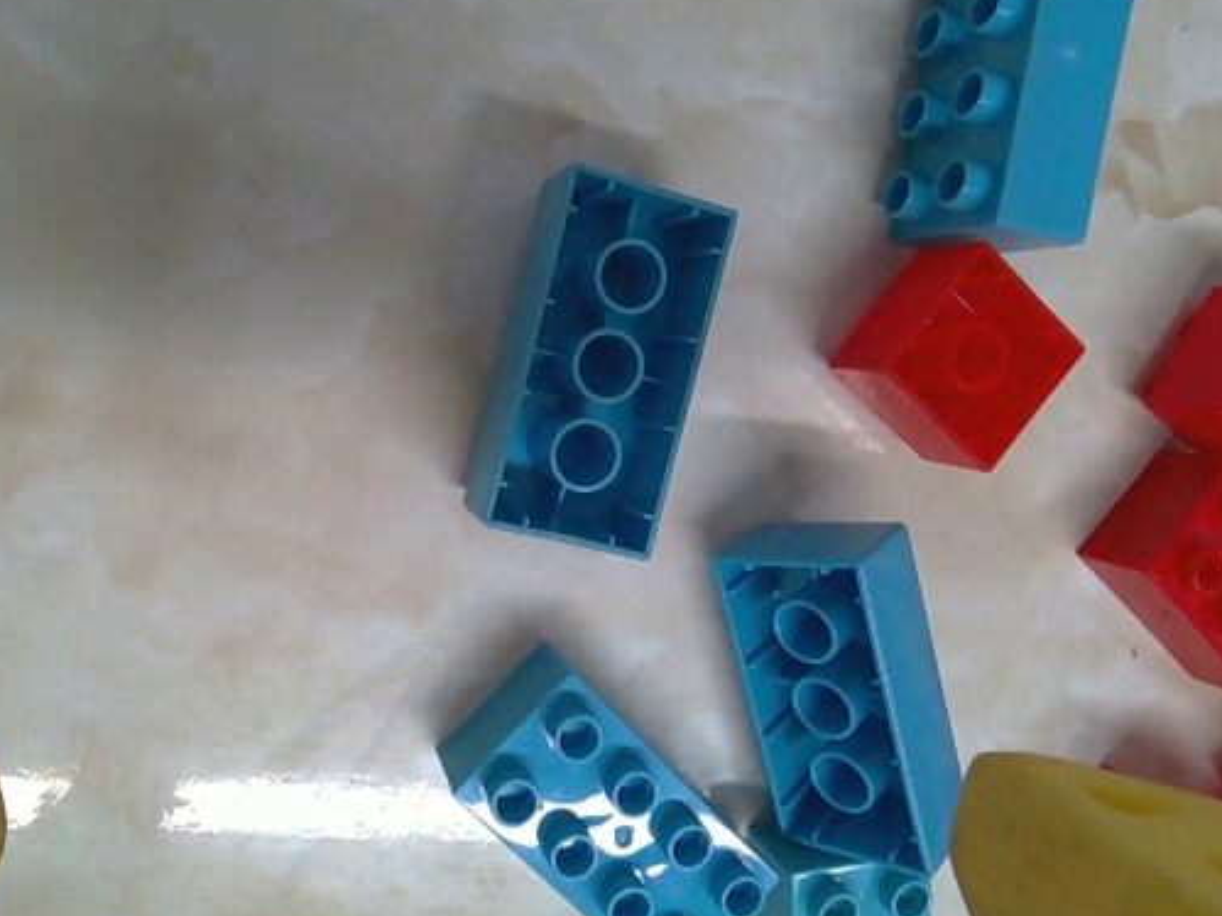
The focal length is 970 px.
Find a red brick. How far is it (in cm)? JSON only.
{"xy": [958, 353], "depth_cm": 18.2}
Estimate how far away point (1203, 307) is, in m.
0.21
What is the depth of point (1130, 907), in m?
0.07
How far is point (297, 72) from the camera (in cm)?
17.5
